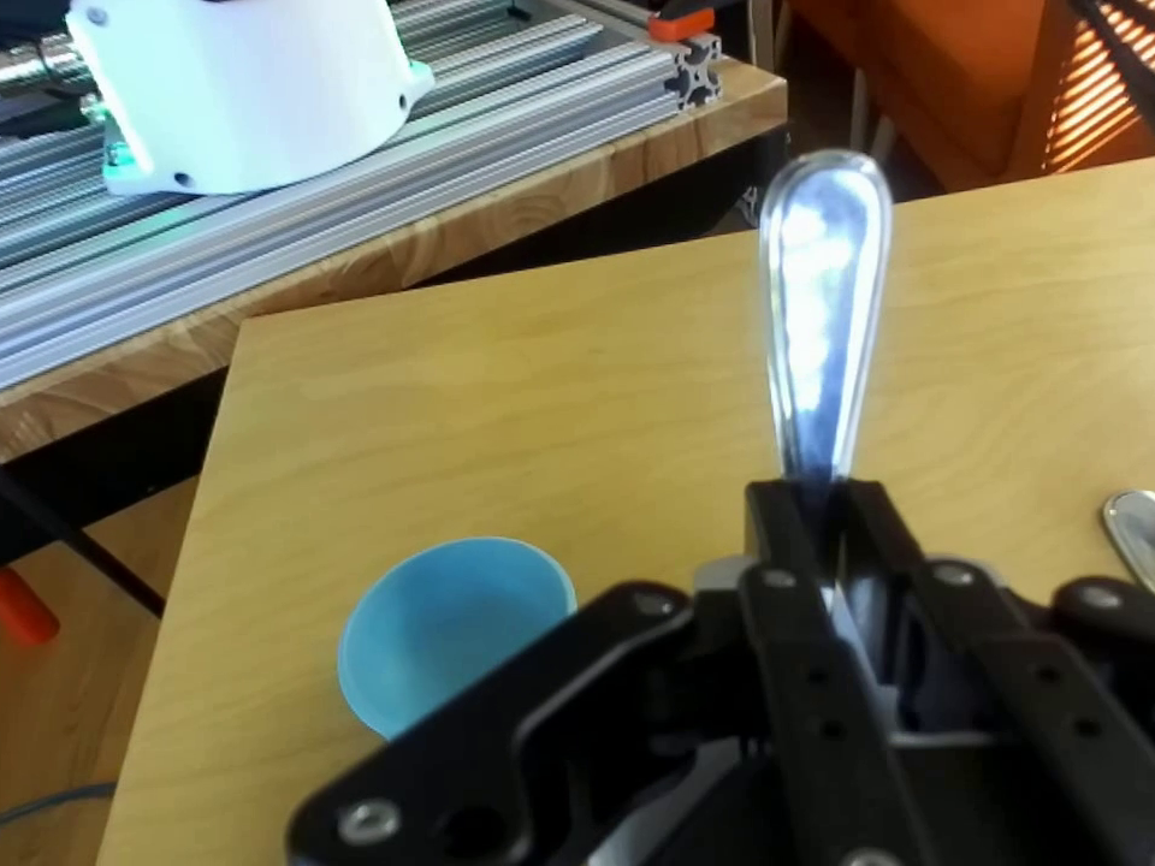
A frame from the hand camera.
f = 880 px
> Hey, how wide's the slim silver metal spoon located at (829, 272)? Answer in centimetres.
Looks like 2.0 cm.
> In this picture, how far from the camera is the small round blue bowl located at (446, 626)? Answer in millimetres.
It's roughly 282 mm from the lens.
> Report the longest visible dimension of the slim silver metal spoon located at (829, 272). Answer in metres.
It measures roughly 0.060 m.
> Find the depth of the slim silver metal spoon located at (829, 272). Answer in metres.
Roughly 0.158 m from the viewpoint.
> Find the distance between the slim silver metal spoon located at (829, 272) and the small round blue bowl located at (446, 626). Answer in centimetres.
It's about 18.2 cm.
